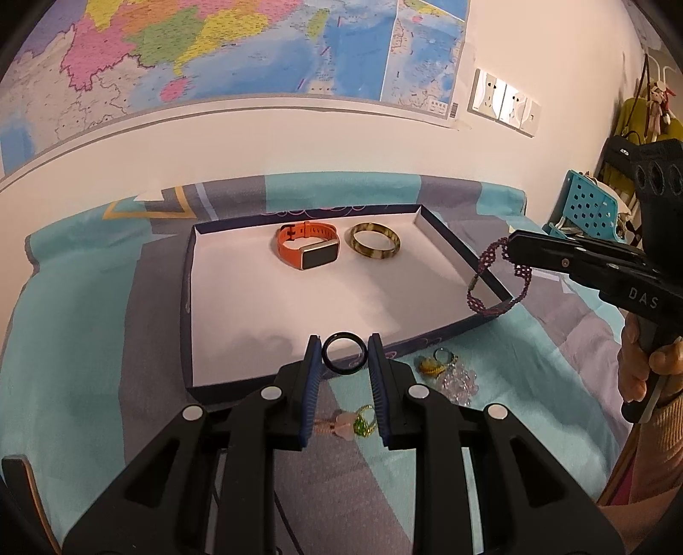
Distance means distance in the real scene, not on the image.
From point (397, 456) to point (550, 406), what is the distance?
165 millimetres

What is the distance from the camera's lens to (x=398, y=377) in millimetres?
87

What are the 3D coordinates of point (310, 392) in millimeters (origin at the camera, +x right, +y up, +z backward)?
(-11, -41, -85)

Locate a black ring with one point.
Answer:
[344, 360]

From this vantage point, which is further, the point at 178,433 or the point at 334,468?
the point at 334,468

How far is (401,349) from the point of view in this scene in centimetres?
19.1

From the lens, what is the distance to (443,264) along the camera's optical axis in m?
0.306

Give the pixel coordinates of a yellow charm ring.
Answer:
[433,362]

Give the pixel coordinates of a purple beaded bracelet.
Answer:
(491, 279)

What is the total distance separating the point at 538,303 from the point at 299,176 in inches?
14.53

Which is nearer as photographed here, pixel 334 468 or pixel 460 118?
pixel 334 468

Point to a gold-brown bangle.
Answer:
[375, 246]

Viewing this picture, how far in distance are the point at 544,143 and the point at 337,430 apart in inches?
30.16

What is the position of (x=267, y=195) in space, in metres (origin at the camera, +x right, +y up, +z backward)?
(-0.102, 0.108, -0.330)

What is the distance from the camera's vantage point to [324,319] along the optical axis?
0.221 m

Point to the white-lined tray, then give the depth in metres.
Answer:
(256,307), 0.218 metres

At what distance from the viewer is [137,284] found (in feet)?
0.691

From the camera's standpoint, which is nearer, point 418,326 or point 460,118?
point 418,326

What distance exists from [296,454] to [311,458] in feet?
0.034

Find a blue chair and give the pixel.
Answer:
(592, 208)

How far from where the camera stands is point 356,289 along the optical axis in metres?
0.253

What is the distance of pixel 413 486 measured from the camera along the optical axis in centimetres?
12.8

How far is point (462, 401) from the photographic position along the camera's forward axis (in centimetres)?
17.7
